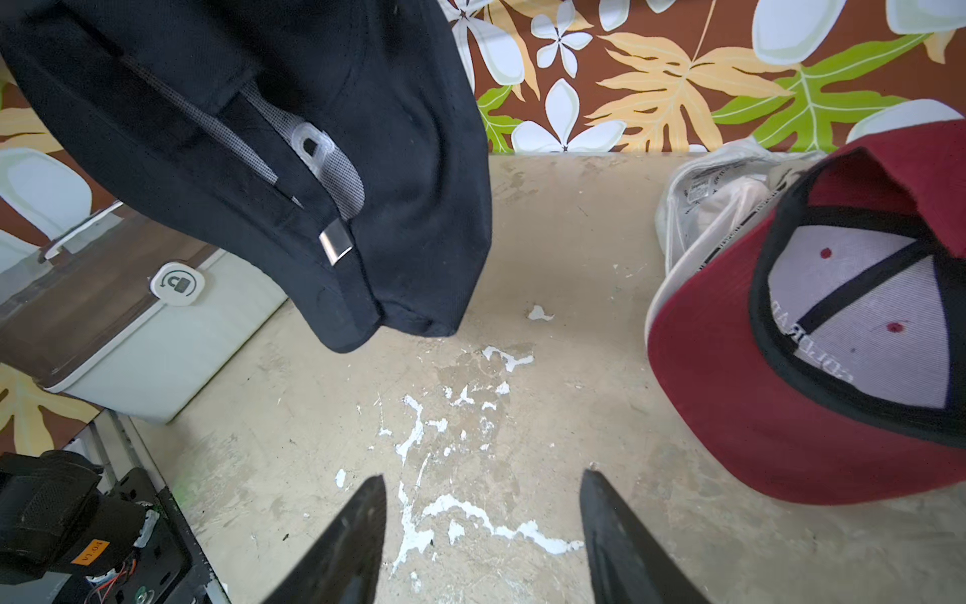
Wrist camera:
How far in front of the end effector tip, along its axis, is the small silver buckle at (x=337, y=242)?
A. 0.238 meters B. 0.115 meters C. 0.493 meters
B
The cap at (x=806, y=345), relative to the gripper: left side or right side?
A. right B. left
A
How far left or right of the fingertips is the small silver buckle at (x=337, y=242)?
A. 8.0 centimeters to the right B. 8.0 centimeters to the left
B
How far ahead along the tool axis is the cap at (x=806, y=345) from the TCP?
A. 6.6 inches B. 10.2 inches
A
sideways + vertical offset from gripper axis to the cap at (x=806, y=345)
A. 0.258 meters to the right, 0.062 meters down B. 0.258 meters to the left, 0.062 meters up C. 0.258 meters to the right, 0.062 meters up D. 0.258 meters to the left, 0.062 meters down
A
